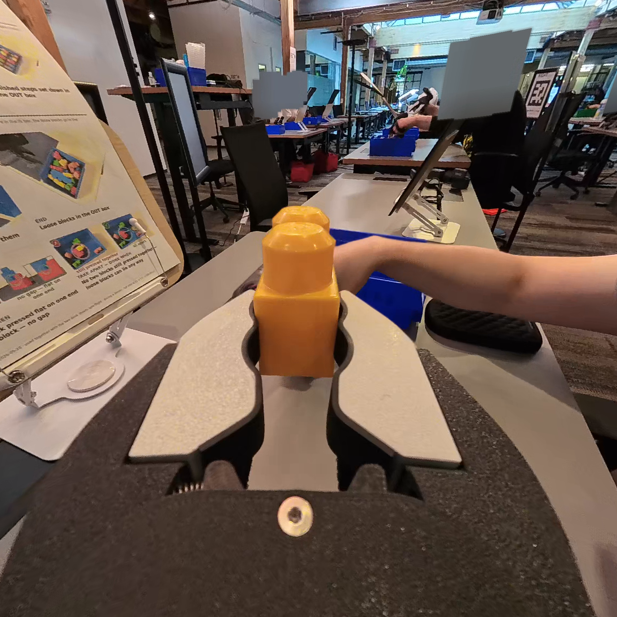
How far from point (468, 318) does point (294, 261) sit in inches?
20.98

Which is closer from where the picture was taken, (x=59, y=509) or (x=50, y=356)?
(x=59, y=509)

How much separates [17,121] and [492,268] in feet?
1.880

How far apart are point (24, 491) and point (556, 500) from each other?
57.0 centimetres

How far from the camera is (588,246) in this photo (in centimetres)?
262.7

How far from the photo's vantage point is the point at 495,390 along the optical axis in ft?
1.421

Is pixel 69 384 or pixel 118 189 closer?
pixel 118 189

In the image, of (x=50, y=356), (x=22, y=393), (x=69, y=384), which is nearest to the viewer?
(x=50, y=356)

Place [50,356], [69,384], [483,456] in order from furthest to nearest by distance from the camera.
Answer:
[69,384], [50,356], [483,456]

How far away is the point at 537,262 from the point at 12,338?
613 mm

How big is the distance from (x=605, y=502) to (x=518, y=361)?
20.9 centimetres

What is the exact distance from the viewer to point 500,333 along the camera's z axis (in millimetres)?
509

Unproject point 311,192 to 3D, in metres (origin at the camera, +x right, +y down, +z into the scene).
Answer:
(0.013, -0.715, 1.803)

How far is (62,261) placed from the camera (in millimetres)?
314

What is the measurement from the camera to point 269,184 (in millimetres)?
1576

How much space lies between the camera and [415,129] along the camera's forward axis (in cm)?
204.0

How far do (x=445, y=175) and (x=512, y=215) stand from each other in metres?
2.294

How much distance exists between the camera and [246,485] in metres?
0.314

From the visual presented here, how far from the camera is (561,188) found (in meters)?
4.249

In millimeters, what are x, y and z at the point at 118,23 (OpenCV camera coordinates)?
(-943, -1412, 1428)

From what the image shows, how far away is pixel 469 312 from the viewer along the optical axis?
0.558 m

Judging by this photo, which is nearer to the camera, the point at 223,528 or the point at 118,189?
the point at 223,528

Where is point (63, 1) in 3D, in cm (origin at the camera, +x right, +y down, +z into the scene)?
(-309.1, -386.2, 360.8)
